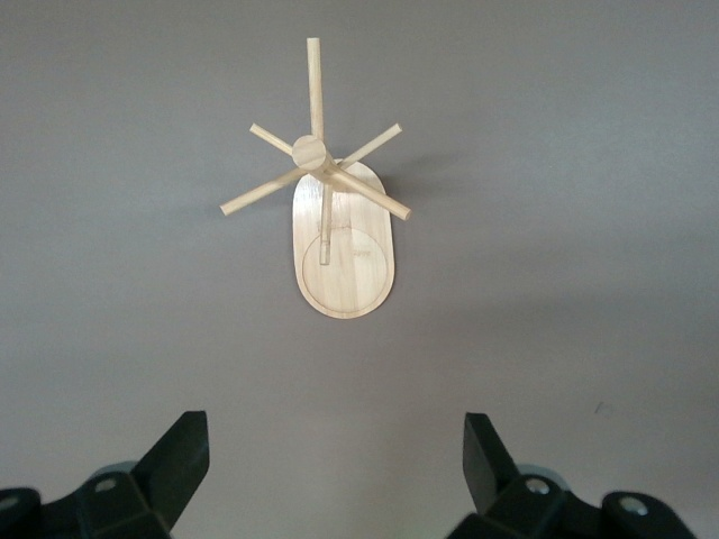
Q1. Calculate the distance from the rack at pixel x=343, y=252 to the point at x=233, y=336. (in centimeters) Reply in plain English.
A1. Roughly 20.4 cm.

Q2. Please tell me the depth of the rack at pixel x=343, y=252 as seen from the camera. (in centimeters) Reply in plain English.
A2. I'd say 60.4 cm.

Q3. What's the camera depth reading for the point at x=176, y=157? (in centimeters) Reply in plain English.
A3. The point at x=176, y=157 sits about 60.2 cm away.

